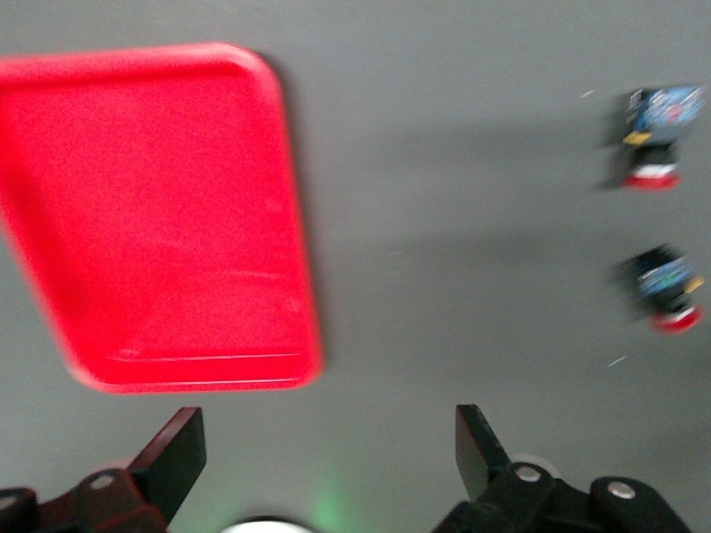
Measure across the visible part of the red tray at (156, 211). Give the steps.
Actual size ≈ 33.6 cm
Edge pixels: (144, 49), (169, 392)
Size in the image = √((169 - 144)² + (392 - 49)²) = 344 px
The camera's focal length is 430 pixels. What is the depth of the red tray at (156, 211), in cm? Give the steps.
Distance from the camera = focal length × actual size / size in the image = 430 × 33.6 / 344 = 42.0 cm
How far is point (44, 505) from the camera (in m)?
0.104
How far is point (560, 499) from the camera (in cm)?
10.1
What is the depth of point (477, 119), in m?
0.355
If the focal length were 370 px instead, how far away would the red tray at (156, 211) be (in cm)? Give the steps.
Distance from the camera = focal length × actual size / size in the image = 370 × 33.6 / 344 = 36.1 cm
